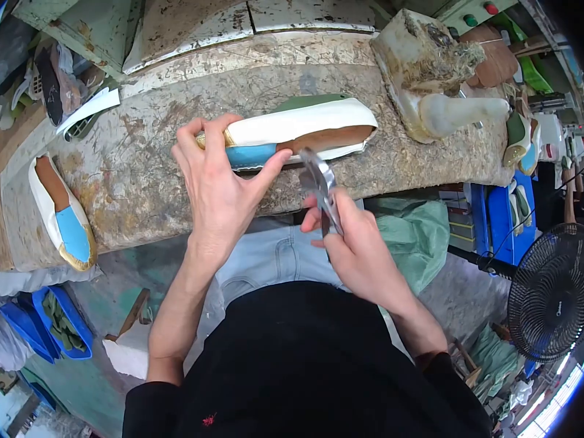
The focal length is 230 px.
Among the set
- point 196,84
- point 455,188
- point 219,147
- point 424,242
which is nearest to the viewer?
point 219,147

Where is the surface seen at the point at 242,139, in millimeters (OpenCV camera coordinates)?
(-51, -85, 226)

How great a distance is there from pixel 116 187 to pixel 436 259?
108.8 centimetres

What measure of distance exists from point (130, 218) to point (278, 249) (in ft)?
1.03

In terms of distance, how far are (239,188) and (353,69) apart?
10.91 inches

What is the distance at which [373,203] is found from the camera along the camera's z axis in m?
0.86

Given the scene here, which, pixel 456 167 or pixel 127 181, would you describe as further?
pixel 456 167

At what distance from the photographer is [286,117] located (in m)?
0.23

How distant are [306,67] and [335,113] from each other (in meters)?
0.13

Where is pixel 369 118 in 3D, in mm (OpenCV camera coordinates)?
(101, -128, 256)

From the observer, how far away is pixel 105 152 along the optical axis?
10.29 inches

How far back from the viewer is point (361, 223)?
0.22 metres

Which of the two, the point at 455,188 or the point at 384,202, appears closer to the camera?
the point at 384,202

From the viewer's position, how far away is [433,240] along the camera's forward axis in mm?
758

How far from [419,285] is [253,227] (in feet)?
2.15

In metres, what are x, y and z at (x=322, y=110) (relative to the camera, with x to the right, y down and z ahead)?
(0.036, -0.123, 0.234)

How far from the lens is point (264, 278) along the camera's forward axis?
1.521 feet

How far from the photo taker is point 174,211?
0.30 metres

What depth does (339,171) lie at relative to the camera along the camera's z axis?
0.32m

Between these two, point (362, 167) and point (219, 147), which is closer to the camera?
point (219, 147)

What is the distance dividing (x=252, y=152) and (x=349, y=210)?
12.4 centimetres

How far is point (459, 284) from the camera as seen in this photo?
1315mm

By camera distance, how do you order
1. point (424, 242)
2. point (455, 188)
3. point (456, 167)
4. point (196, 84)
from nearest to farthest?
point (196, 84)
point (456, 167)
point (424, 242)
point (455, 188)
